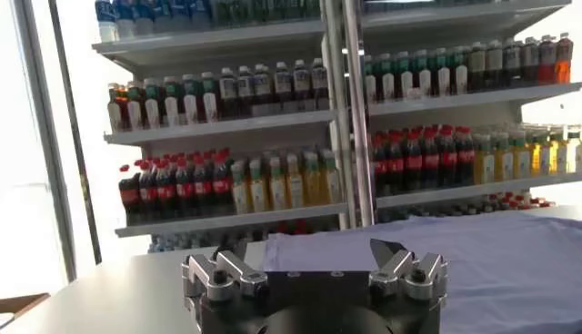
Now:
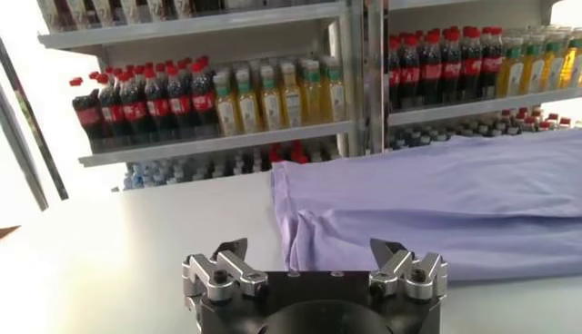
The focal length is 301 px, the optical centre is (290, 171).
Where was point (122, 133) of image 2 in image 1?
[153, 210]
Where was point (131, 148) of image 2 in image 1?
[159, 222]
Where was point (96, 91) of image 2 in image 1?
[138, 175]
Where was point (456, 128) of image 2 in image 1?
[448, 210]
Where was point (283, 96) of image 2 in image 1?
[287, 182]
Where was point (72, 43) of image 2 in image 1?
[127, 139]
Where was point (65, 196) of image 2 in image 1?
[100, 260]
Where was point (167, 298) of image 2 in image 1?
[177, 315]
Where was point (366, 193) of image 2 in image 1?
[326, 256]
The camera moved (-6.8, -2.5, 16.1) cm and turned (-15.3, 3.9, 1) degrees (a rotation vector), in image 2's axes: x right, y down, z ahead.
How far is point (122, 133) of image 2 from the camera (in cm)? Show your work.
Match in image 1: (153, 210)
Lens distortion: small
Without the rotation = (153, 210) rotated by (15.3, -3.9, -1) degrees = (127, 132)
Parallax in x = 127 - 122 = 5 px, too small to triangulate
Estimated depth ~ 96.2 cm
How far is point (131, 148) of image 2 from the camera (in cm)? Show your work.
Match in image 1: (159, 222)
Lens distortion: small
Without the rotation = (159, 222) rotated by (15.3, -3.9, -1) degrees = (136, 144)
Parallax in x = 136 - 131 = 5 px, too small to triangulate
Estimated depth ~ 96.1 cm
